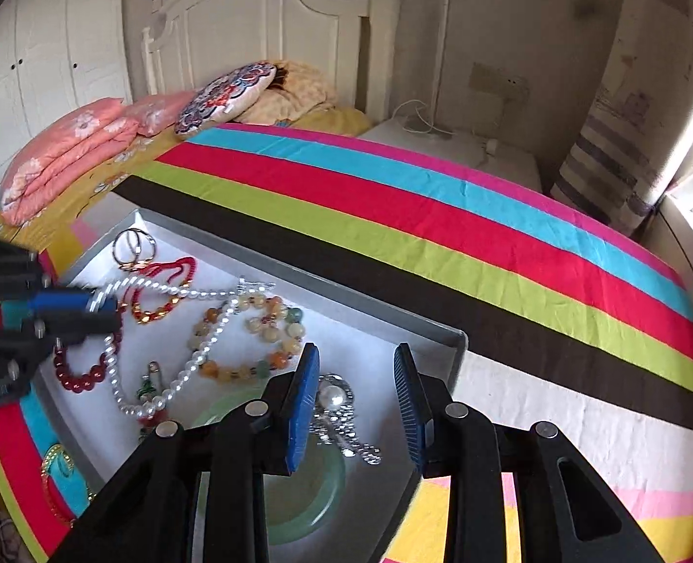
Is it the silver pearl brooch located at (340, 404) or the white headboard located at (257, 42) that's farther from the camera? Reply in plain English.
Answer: In terms of distance to the camera, between the silver pearl brooch located at (340, 404) and the white headboard located at (257, 42) the larger belongs to the white headboard.
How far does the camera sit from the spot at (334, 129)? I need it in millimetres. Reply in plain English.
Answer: The depth at the spot at (334, 129) is 807 mm.
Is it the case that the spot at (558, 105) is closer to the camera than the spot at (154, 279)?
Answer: no
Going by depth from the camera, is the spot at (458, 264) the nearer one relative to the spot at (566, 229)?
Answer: yes
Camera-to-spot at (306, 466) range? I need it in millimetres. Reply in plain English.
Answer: The spot at (306, 466) sits 115 mm from the camera.
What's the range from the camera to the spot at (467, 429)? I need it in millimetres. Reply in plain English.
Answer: The spot at (467, 429) lies at roughly 70 mm from the camera.
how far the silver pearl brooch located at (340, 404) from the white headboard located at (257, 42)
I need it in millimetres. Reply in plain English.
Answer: Measured in 3D, the distance from the silver pearl brooch located at (340, 404) to the white headboard located at (257, 42) is 1326 mm.
